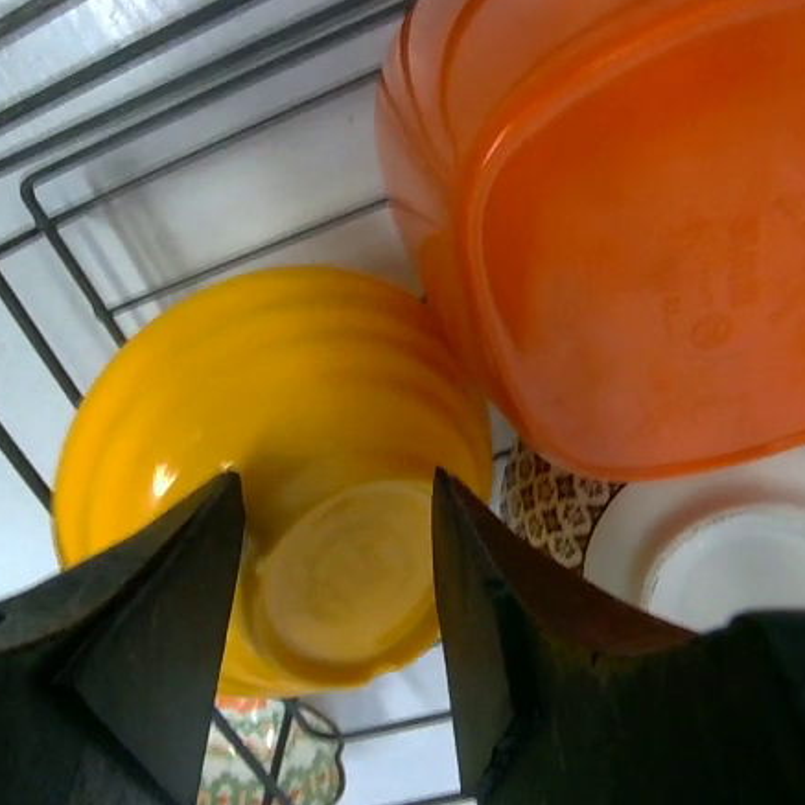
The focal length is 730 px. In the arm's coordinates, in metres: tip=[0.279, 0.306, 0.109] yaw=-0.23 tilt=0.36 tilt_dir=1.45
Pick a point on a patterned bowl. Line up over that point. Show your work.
Patterned bowl: pixel (310, 774)
Spot straight below the gripper: (332, 493)
Gap right in the image ≈ -0.021 m
Gap up in the image ≈ -0.207 m
Image right, in the arm's axes = (cos(yaw), sin(yaw)) = (cos(-0.23), sin(-0.23)) = (0.974, -0.228)
Image up, in the arm's axes = (-sin(yaw), cos(yaw)) = (0.228, 0.974)
Move = gap right × image right + gap up × image up = -0.021 × (0.974, -0.228) + (-0.207) × (0.228, 0.974) = (-0.068, -0.197) m
Target = tip + move = (0.279, 0.306) + (-0.068, -0.197) = (0.211, 0.109) m
Length of the move = √((-0.068)² + (-0.197)²) = 0.208 m
Lined up to begin with (within 0.02 m)? 0.208 ≥ 0.02, so no
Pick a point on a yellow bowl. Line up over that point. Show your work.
Yellow bowl: pixel (310, 378)
Spot straight below the gripper: (332, 493)
Gap right in the image ≈ -0.005 m
Gap up in the image ≈ 0.019 m
Image right, in the arm's axes = (cos(yaw), sin(yaw)) = (cos(-0.23), sin(-0.23)) = (0.974, -0.228)
Image up, in the arm's axes = (-sin(yaw), cos(yaw)) = (0.228, 0.974)
Move = gap right × image right + gap up × image up = -0.005 × (0.974, -0.228) + 0.019 × (0.228, 0.974) = (-0.001, 0.020) m
Target = tip + move = (0.279, 0.306) + (-0.001, 0.020) = (0.278, 0.326) m
Length of the move = √((-0.001)² + 0.020²) = 0.02002 m
Lined up to begin with (within 0.02 m)? 0.02002 ≥ 0.02, so no
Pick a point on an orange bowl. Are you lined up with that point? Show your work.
Orange bowl: pixel (658, 168)
Spot straight below the gripper: (332, 493)
Gap right in the image ≈ 0.052 m
Gap up in the image ≈ 0.067 m
Image right, in the arm's axes = (cos(yaw), sin(yaw)) = (cos(-0.23), sin(-0.23)) = (0.974, -0.228)
Image up, in the arm's axes = (-sin(yaw), cos(yaw)) = (0.228, 0.974)
Move = gap right × image right + gap up × image up = 0.052 × (0.974, -0.228) + 0.067 × (0.228, 0.974) = (0.066, 0.053) m
Target = tip + move = (0.279, 0.306) + (0.066, 0.053) = (0.345, 0.359) m
Length of the move = √(0.066² + 0.053²) = 0.085 m
Lined up (within 0.02 m)? 0.085 ≥ 0.02, so no
